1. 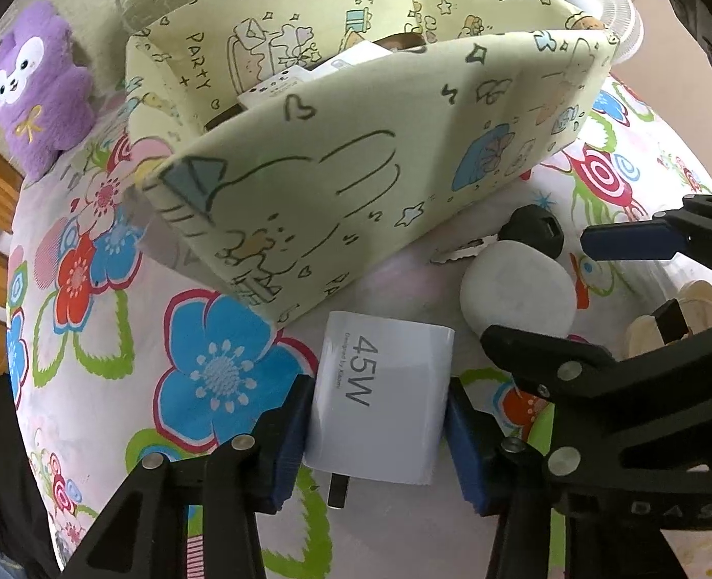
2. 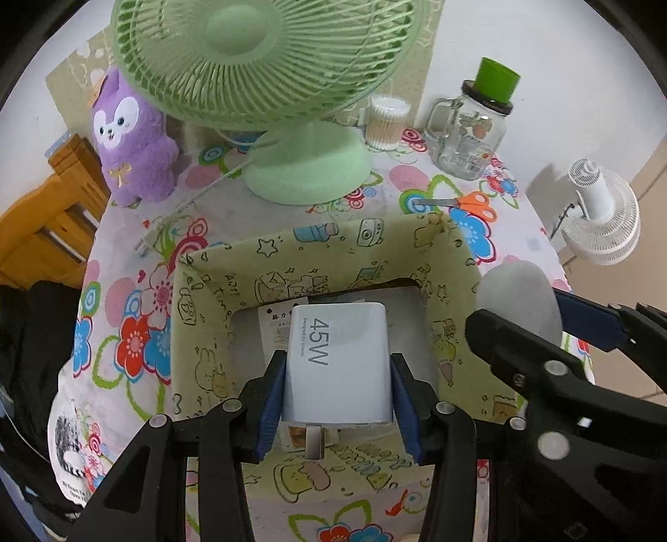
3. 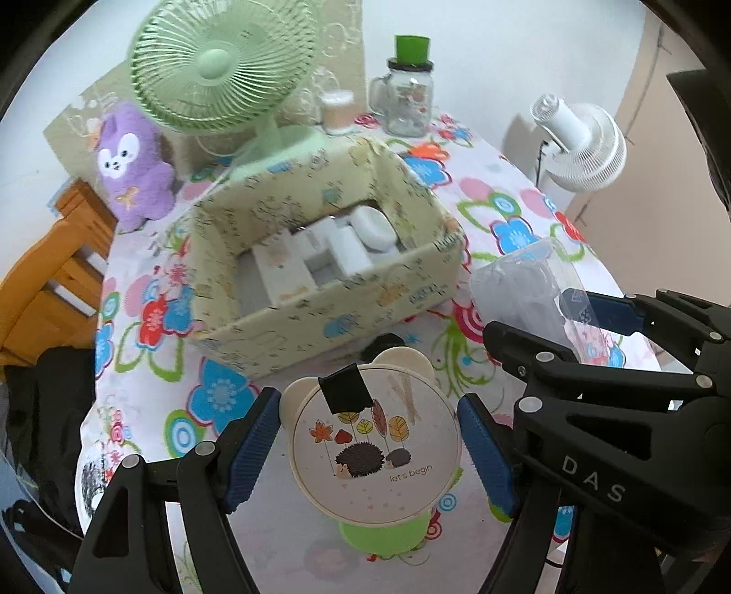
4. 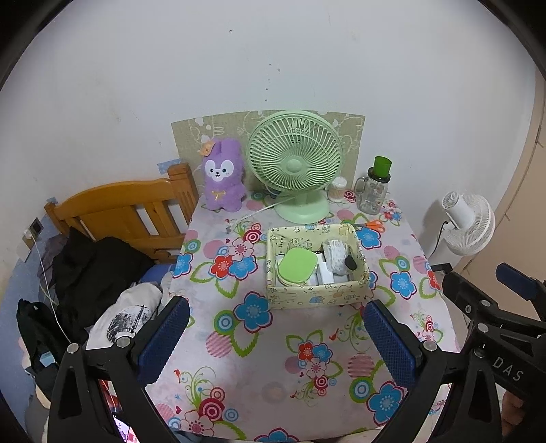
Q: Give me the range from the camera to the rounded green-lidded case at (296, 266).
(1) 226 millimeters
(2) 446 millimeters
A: 2
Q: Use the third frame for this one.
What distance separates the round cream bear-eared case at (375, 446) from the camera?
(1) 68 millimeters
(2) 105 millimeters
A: 2
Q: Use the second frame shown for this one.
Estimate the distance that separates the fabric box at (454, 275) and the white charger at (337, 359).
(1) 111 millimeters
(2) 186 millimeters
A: 1
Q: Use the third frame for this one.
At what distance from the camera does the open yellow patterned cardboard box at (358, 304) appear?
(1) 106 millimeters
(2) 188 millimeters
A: 2
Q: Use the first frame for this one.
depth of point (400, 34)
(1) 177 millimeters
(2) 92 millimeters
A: 1
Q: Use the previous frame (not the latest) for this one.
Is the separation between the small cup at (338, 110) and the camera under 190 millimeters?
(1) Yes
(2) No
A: 2
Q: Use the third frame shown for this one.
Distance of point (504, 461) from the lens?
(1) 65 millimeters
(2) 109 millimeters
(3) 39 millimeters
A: 1
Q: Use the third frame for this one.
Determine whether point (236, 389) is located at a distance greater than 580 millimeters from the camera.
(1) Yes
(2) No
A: 2
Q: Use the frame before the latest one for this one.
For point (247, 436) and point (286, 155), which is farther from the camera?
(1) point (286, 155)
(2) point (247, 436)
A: 1
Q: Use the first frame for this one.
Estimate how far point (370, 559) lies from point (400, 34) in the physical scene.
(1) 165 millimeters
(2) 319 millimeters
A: 2
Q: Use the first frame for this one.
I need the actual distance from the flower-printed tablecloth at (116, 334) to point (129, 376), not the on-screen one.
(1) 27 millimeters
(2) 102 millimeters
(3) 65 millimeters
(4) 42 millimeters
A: 1
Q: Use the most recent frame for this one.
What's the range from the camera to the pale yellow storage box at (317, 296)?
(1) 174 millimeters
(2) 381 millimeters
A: 2
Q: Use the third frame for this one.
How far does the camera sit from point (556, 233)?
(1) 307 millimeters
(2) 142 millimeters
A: 1
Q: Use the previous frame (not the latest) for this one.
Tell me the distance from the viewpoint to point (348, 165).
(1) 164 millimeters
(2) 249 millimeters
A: 2
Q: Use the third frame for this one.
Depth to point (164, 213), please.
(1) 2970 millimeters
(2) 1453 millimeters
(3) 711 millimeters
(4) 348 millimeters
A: 4
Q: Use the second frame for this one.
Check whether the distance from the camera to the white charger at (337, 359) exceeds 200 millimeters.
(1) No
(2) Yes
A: 1
